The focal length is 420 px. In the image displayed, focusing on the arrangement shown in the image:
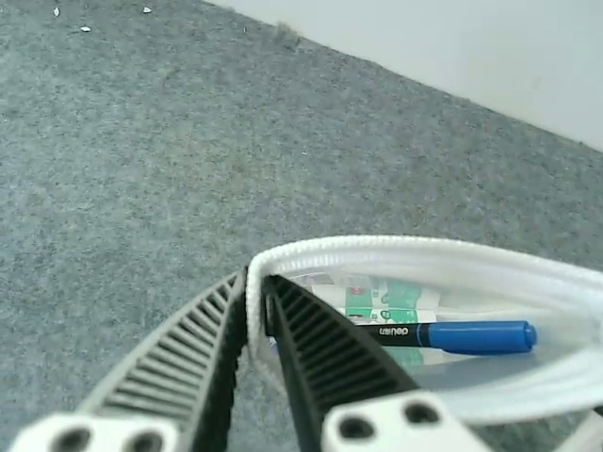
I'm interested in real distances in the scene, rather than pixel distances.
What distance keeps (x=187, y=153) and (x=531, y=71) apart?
0.317 metres

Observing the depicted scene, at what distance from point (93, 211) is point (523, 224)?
1.090ft

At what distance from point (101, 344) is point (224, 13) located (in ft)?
1.071

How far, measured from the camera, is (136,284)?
29.5cm

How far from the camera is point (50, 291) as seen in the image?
28.9 centimetres

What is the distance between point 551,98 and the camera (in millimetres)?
392

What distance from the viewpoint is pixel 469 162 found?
36.5cm

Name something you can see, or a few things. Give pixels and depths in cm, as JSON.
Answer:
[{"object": "blue marker", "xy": [451, 336], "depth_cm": 15.9}]

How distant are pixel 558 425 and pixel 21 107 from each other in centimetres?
46.5

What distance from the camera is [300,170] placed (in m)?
0.347

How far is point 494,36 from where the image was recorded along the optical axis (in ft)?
1.261

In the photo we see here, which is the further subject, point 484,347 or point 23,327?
point 23,327

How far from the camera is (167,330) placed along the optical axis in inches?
4.15

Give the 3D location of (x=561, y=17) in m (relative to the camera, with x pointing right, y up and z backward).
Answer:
(0.221, 0.179, -0.358)

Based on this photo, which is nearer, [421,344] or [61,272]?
[421,344]

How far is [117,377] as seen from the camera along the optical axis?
8.9 cm

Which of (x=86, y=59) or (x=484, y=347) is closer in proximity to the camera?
(x=484, y=347)

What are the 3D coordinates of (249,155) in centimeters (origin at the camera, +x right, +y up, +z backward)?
(-4.2, 6.1, -34.9)
